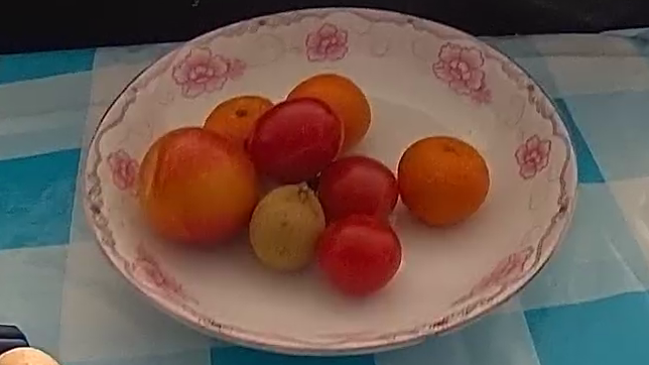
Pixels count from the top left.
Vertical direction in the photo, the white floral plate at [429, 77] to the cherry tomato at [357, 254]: down.
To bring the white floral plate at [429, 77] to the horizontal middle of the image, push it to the left.
